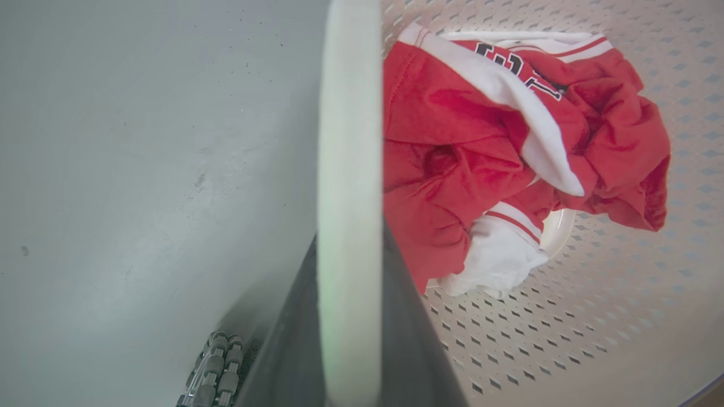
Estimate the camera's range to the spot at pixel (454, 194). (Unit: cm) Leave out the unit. 18.3
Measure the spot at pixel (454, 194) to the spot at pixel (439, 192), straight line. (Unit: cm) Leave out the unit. 1.0
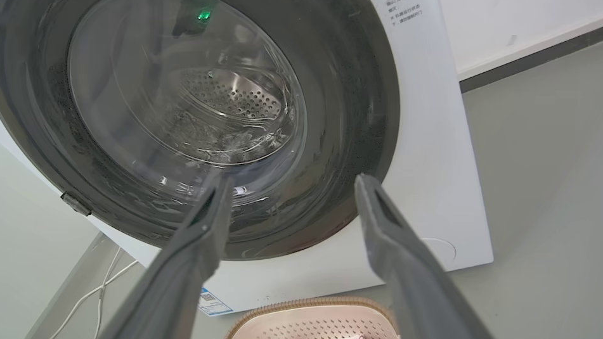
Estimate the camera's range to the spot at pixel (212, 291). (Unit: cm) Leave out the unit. 66.0
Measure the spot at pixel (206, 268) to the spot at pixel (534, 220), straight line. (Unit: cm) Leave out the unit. 69.1
